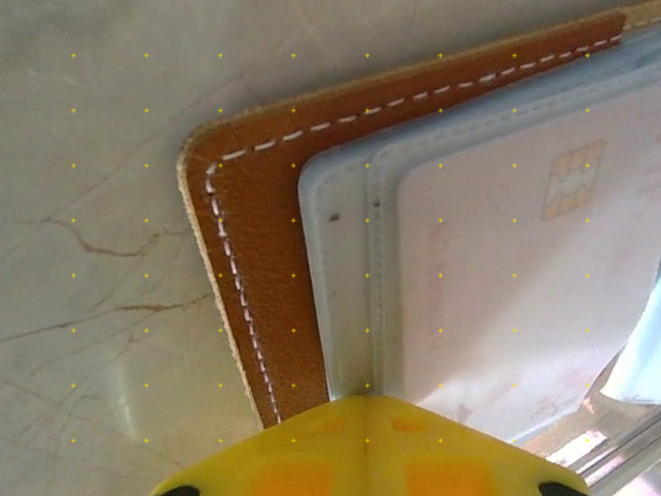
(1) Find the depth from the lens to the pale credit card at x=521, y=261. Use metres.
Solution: Approx. 0.089 m
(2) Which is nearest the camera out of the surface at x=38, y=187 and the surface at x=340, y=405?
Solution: The surface at x=38, y=187
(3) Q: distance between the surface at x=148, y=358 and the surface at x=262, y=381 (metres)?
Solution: Approx. 0.017 m
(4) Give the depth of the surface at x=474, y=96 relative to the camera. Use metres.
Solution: Approx. 0.068 m
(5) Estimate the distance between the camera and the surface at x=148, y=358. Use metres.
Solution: Approx. 0.070 m
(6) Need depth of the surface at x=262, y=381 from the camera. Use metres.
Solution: Approx. 0.080 m
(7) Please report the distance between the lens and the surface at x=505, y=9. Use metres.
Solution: Approx. 0.066 m
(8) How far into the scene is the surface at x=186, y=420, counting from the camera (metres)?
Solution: Approx. 0.081 m
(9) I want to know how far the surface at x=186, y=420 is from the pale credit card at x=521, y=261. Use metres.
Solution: Approx. 0.058 m
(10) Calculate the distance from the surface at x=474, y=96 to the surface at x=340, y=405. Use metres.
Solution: Approx. 0.051 m
